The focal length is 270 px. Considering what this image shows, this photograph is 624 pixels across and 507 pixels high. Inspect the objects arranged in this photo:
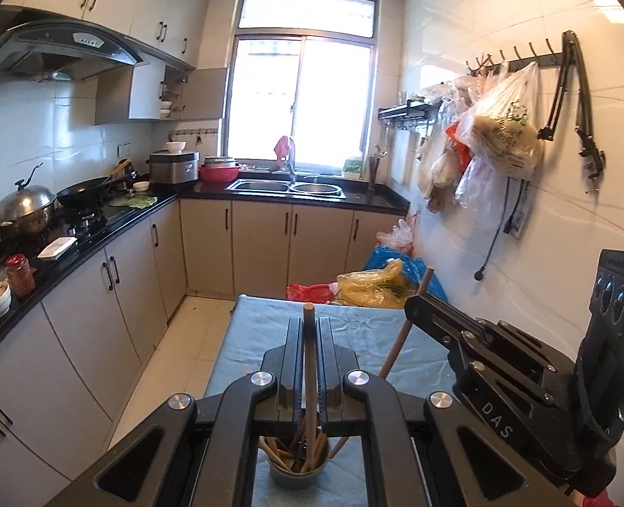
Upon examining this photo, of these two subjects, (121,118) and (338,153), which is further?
(338,153)

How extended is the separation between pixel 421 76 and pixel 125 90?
1.777m

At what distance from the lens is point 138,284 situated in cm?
111.5

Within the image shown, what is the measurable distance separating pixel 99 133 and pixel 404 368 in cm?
194.0

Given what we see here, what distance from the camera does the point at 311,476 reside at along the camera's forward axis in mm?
251

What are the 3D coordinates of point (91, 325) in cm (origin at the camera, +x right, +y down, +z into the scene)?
(-84.4, 27.3, 72.9)

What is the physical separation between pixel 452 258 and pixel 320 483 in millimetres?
1005

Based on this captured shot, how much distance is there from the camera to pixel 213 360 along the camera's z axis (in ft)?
4.320

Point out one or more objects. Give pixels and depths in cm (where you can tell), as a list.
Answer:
- black counter [95, 237]: 79.6 cm
- sink [284, 186]: 177.0 cm
- blue-clothed table [260, 339]: 57.5 cm
- wooden chopstick [311, 382]
- dark utensil cup [297, 471]

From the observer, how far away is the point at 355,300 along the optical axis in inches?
40.18

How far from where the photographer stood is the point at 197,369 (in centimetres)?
123.8

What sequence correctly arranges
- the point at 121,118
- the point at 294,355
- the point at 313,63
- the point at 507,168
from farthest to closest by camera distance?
the point at 313,63, the point at 121,118, the point at 507,168, the point at 294,355

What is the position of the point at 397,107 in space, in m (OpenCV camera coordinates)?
(0.524, -0.899, 1.401)

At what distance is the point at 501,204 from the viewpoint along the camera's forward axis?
69.7 centimetres

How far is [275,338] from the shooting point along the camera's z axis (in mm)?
584

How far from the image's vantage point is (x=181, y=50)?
1264 mm

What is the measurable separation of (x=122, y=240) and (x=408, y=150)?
5.375ft

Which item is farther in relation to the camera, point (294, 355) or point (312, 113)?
point (312, 113)
